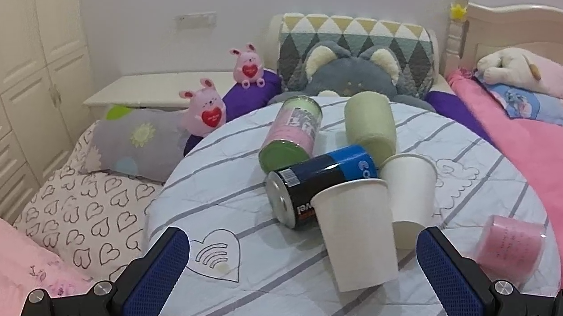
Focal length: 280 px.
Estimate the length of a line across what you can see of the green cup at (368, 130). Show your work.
True size ~ 7.1 cm
Opposite edges: (345, 133), (396, 128)
Size in pixels = sqrt((396 - 345)**2 + (133 - 128)**2) = 51 px
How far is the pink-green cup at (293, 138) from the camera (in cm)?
35.1
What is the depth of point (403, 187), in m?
0.259
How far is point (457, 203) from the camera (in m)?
0.306
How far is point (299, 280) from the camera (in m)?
0.230
